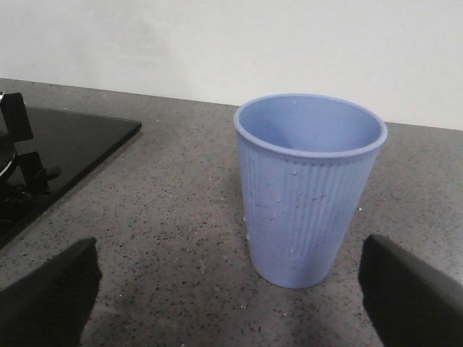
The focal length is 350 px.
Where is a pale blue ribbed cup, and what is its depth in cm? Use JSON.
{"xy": [314, 166], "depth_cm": 16.6}
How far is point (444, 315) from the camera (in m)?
0.076
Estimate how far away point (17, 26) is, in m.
0.521
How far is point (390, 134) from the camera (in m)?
0.423
